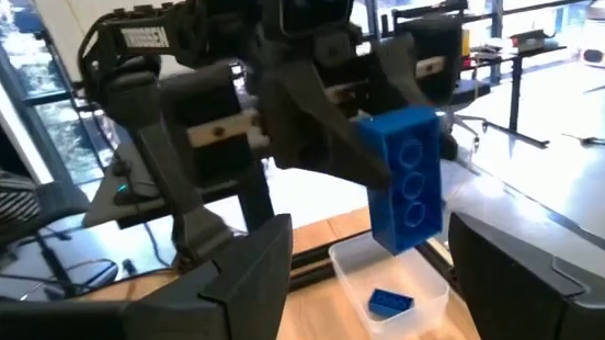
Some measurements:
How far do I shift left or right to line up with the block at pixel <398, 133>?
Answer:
Right by 0.018 meters
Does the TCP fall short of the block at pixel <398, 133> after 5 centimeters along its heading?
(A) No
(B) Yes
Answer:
B
